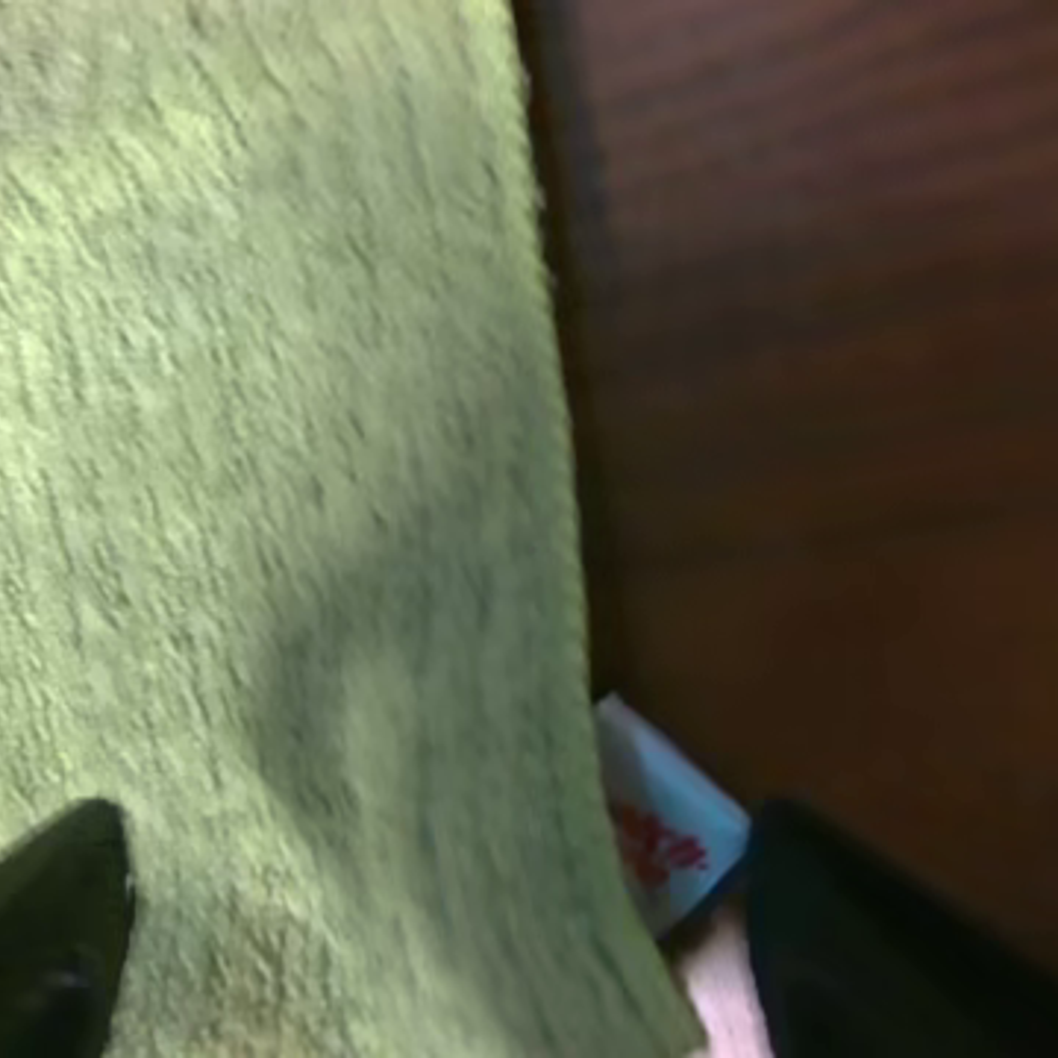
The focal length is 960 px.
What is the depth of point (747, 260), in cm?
9.1
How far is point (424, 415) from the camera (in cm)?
10.4
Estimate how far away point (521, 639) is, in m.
0.099
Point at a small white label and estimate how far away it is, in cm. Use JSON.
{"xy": [662, 824], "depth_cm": 9.5}
